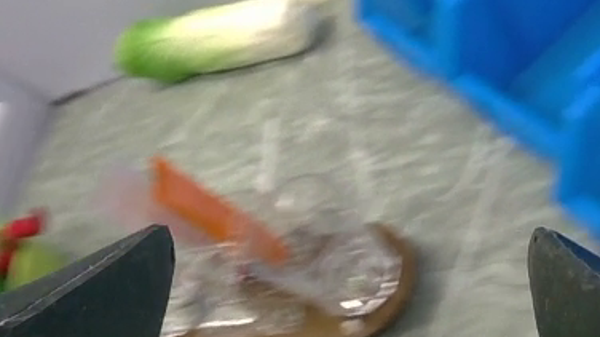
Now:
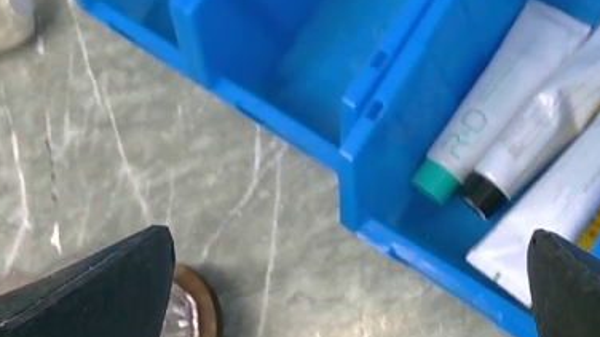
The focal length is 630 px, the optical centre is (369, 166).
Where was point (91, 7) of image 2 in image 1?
[368, 15]
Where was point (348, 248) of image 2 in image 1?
hidden
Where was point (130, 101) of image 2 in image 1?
[373, 102]
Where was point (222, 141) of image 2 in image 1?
[448, 139]
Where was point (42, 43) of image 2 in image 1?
[310, 56]
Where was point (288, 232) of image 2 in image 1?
[491, 221]
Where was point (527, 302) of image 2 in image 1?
out of view
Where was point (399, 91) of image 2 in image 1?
out of view
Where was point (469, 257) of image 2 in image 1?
out of view
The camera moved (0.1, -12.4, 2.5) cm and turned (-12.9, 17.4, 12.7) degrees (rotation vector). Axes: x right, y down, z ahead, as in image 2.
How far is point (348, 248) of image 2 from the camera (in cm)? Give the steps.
Match in image 1: hidden, so can't triangulate
Estimated depth ≈ 45.3 cm
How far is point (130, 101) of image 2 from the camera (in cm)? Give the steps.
Match in image 1: (373, 102)
Lens distortion: small
Without the rotation = (373, 102) rotated by (12.9, -17.4, -12.7) degrees = (139, -31)
Shift in y = -31 - 101 = -132 px
Pixels from centre = -31 - 166 = -197 px
Depth = (focal length * move down - pixels from centre * move ahead) / shift = (630 * (-12.4) - (-197) * 2.5) / (-132) = (-7812 - (-492.5)) / (-132) = -7319.5 / (-132) = 55.5 cm
